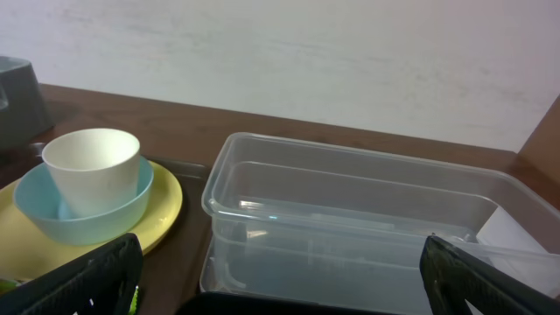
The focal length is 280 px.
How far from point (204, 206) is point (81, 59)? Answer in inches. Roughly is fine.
~22 inches
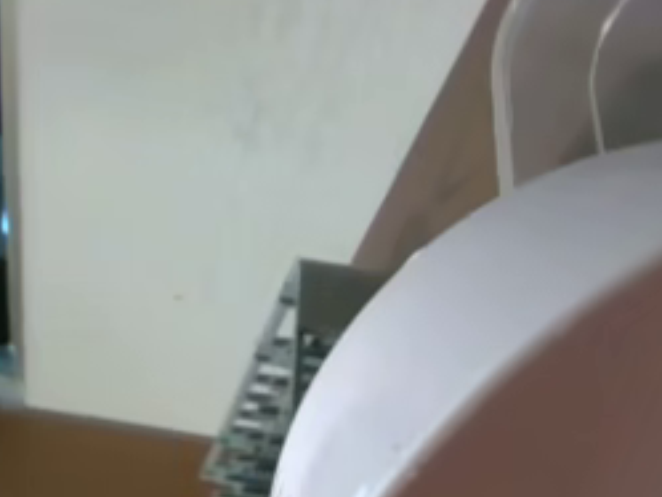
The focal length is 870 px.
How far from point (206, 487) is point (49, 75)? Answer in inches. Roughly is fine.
~27 inches
